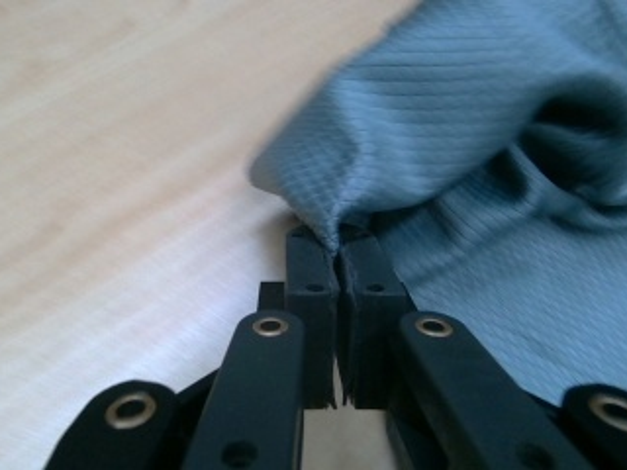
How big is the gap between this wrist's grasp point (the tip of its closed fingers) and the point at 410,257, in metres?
0.026

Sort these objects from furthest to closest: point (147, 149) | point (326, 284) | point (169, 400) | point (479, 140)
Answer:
point (147, 149) → point (479, 140) → point (326, 284) → point (169, 400)

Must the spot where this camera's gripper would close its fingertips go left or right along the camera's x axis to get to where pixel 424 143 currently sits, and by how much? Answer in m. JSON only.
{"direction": "right", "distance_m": 0.024}

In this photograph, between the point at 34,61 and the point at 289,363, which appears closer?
the point at 289,363

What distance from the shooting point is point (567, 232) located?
133 mm

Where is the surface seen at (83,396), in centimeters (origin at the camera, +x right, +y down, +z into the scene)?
(-6.1, 4.3, 10.8)

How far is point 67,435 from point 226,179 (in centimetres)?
11.1

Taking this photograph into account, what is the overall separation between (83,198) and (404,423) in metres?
0.128

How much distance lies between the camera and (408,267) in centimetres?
11.9

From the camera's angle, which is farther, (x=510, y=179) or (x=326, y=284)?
(x=510, y=179)

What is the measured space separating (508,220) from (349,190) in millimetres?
58

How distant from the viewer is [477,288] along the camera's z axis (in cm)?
11.6

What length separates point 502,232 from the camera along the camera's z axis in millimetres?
130

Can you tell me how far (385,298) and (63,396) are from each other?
0.296ft

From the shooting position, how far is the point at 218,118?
0.170 m

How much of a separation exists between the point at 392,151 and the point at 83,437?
8.2cm

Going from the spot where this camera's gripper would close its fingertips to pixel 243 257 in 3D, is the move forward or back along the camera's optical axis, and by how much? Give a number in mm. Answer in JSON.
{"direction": "forward", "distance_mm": 21}

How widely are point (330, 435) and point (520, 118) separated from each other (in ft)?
0.302

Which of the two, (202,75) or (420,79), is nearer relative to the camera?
(420,79)

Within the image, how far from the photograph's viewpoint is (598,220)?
0.437 ft

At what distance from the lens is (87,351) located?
0.377 ft

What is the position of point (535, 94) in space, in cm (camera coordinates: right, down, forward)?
(5.2, -3.3, 10.4)

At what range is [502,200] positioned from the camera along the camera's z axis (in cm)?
13.4

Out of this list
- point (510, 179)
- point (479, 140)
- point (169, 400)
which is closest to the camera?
point (169, 400)

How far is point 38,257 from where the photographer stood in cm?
13.0

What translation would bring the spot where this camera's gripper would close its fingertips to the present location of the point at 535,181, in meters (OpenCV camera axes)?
(0.064, -0.023, 0.019)

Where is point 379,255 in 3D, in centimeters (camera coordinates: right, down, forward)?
(1.4, 0.4, 9.3)
